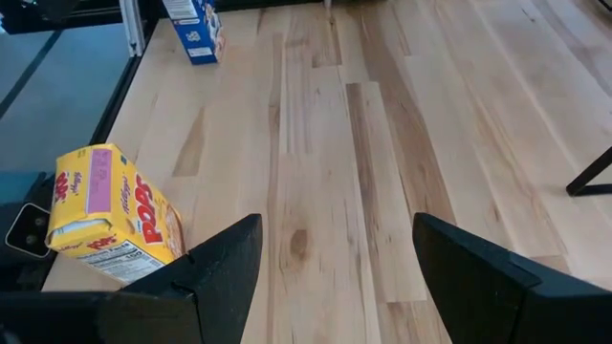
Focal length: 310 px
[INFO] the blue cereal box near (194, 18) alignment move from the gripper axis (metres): 0.169 left, then 0.104 up
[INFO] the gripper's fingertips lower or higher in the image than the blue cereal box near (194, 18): lower
